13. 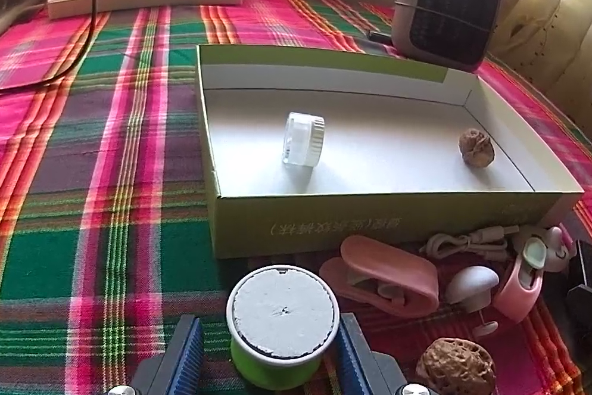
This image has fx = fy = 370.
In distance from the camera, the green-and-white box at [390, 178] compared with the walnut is farther.
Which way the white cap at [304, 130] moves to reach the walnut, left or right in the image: right.
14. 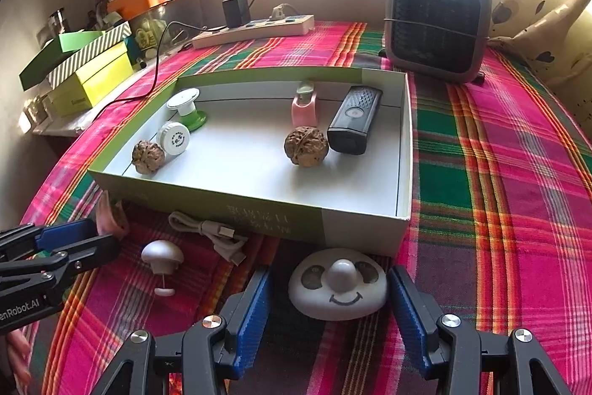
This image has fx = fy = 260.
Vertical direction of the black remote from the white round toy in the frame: up
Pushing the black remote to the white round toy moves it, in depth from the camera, closer
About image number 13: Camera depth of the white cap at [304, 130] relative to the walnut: farther.
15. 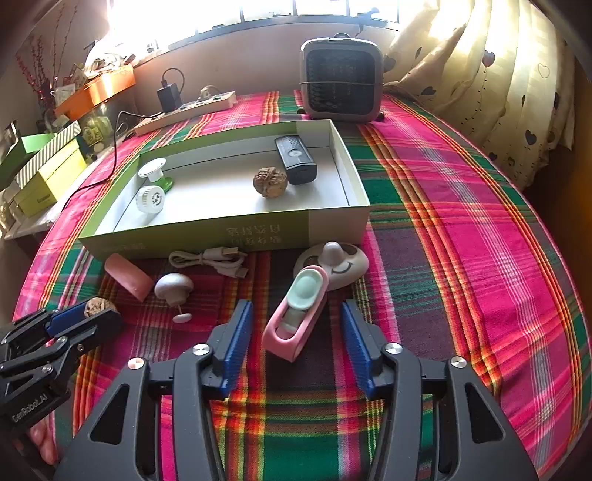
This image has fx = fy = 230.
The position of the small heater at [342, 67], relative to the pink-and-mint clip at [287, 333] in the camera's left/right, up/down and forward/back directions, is 68 mm to the right, 280 mm up and 126 mm forward.
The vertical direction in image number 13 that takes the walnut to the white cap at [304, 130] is up.
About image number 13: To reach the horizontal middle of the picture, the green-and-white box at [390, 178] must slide left.
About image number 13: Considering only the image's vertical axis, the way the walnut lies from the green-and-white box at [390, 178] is down.
